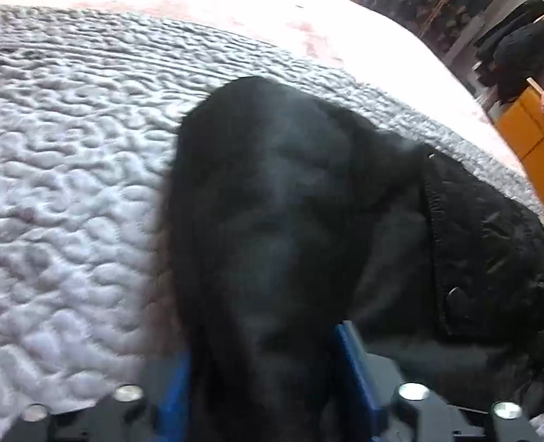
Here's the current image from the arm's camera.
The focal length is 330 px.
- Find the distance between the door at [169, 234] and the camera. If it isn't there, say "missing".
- missing
